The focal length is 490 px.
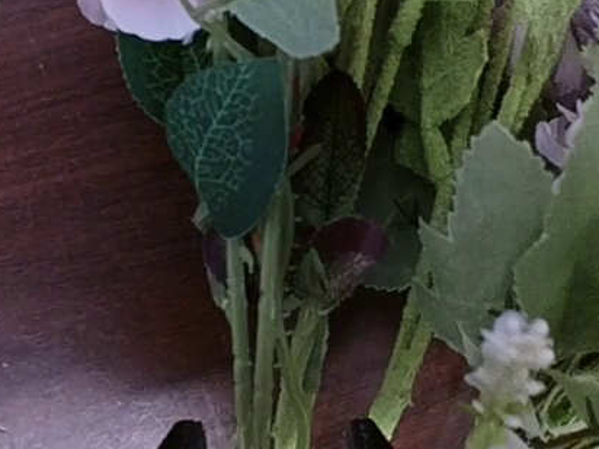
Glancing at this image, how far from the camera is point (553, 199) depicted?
7.1 cm

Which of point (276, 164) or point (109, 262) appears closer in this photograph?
point (276, 164)

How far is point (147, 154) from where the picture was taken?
12.6 centimetres

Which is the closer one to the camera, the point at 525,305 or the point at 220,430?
the point at 525,305

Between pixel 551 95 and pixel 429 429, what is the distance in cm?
11.0

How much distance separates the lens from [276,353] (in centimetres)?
11.1

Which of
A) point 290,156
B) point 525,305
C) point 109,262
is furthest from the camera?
point 109,262

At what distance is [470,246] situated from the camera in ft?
0.276

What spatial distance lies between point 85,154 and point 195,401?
0.075m

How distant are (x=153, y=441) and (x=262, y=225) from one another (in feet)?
0.258

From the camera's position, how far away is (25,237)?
0.390ft

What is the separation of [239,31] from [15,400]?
11.7cm

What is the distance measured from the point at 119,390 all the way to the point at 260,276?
0.060 m

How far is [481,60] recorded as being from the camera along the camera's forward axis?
10.0cm

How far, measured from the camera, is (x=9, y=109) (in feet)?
0.379

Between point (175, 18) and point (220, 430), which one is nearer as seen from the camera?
point (175, 18)

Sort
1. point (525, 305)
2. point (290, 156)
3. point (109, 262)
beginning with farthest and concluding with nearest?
point (109, 262) > point (290, 156) > point (525, 305)

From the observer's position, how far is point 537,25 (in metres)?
0.093

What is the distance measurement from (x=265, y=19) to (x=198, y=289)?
0.250 ft

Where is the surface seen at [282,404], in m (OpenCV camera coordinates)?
(-0.004, 0.046, 0.119)

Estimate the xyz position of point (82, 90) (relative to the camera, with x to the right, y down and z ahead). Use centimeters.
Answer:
(-5.8, -3.5, 12.0)

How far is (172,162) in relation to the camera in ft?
0.419

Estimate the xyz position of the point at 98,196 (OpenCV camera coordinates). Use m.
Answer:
(-0.053, -0.007, 0.123)
